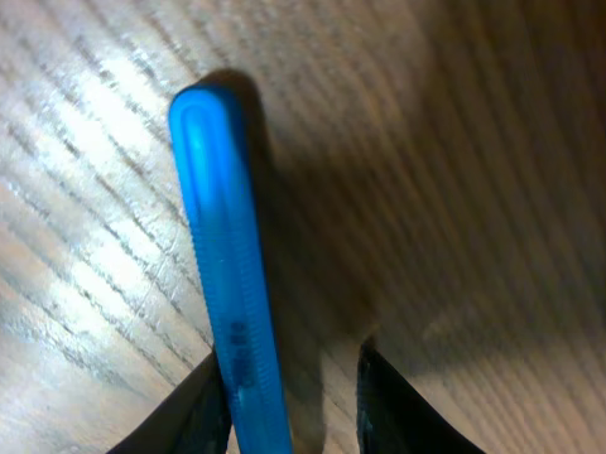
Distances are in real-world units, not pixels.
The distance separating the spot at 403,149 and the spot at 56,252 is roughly 3 in.
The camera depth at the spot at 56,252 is 3 in.
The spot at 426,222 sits 3 in from the camera.
